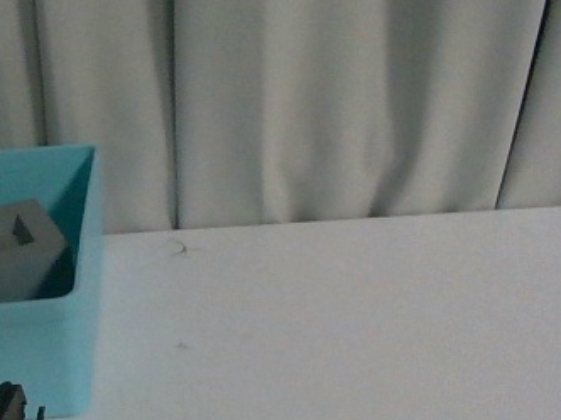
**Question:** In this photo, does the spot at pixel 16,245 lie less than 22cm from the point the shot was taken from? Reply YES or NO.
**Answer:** NO

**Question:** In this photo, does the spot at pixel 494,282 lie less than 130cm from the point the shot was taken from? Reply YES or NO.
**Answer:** YES

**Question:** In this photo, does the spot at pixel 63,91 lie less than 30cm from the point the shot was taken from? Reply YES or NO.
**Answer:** NO

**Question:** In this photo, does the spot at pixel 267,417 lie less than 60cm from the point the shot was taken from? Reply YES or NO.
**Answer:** YES

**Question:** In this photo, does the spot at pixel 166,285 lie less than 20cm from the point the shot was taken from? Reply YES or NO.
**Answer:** NO

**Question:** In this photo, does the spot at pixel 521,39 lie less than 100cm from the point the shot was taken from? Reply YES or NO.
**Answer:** YES

